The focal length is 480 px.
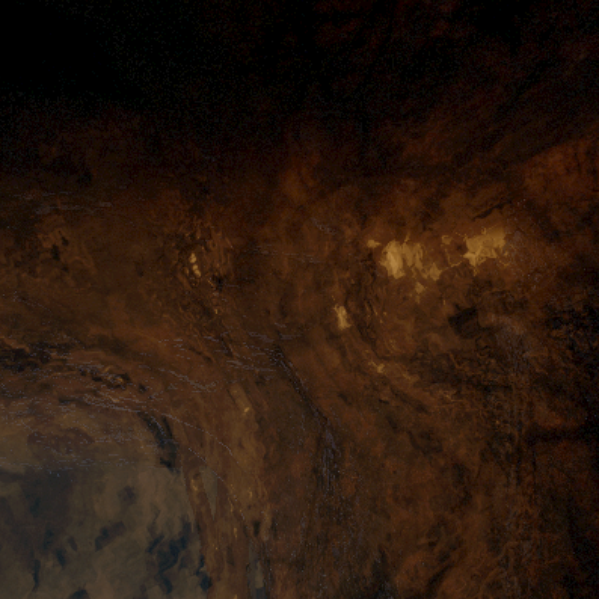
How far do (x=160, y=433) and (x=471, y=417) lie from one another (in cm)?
573

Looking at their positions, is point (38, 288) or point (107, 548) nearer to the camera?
point (38, 288)

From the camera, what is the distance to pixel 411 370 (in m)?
3.94

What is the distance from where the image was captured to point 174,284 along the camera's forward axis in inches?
145

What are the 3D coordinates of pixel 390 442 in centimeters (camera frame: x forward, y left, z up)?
(392, -75, -118)

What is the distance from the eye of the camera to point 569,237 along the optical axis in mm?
2354

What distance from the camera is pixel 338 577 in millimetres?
4367

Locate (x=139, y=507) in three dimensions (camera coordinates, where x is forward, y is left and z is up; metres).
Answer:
(10.82, 3.44, -4.53)

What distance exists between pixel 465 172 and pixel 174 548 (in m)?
10.8

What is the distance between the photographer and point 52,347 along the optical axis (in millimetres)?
4746

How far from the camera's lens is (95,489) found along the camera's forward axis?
10.2 meters

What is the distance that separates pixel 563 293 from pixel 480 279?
1.06m

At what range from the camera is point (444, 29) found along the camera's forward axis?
190cm

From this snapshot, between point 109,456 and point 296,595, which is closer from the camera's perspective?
point 296,595

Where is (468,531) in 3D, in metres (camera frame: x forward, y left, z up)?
(3.08, -1.11, -1.53)

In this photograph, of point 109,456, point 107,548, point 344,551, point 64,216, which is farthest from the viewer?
point 107,548

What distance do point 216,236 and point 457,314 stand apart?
1.91 meters

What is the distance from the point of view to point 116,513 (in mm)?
10480

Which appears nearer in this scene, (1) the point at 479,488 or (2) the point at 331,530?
(1) the point at 479,488

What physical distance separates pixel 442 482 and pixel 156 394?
3.55m

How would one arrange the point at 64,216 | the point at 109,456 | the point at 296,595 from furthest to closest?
the point at 109,456
the point at 296,595
the point at 64,216

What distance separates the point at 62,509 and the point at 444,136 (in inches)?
436

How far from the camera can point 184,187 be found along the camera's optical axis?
268cm
